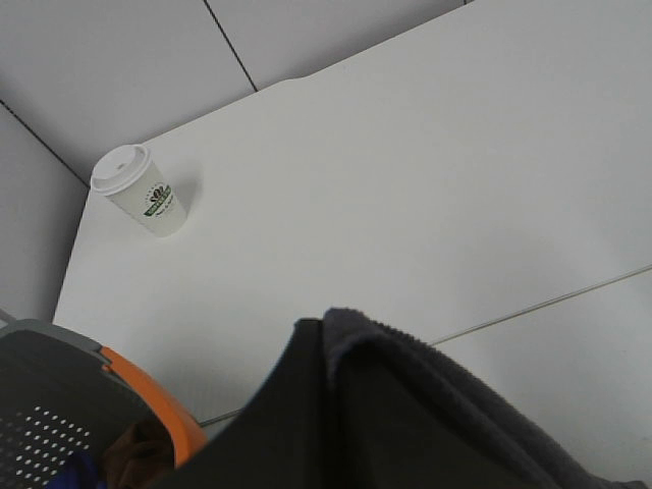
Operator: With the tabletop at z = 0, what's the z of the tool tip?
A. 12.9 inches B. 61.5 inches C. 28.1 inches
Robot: A
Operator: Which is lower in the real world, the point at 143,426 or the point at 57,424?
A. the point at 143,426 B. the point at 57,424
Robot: A
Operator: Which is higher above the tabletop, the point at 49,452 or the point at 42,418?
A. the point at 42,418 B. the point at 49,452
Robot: A
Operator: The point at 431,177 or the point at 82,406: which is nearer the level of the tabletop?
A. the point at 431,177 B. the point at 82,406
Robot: A
